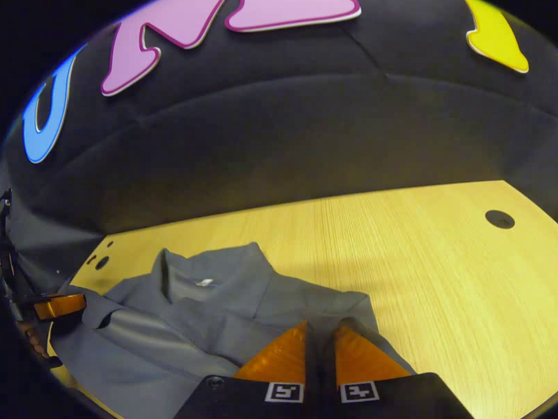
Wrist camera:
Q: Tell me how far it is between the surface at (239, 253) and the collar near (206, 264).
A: 5.8 centimetres
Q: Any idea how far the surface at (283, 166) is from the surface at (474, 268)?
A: 31.3 centimetres
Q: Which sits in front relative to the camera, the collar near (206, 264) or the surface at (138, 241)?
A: the collar near (206, 264)
